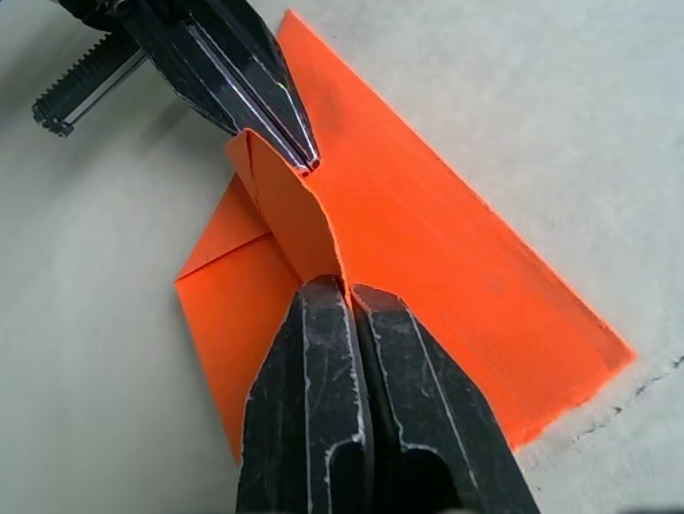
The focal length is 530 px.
The z-distance from the camera to pixel <165, 386> is 5.6 inches.
Out of pixel <28, 343> and pixel <660, 269>, the one further from the camera is pixel <28, 343>.
The segment joining pixel <165, 386> and pixel <558, 104> has a length of 4.8 inches.
The camera depth at pixel <223, 82> is 5.3 inches.
Seen from the camera, pixel <343, 139> lies at a depth of 5.7 inches.
The distance between the lens and pixel <558, 104> is 4.8 inches.
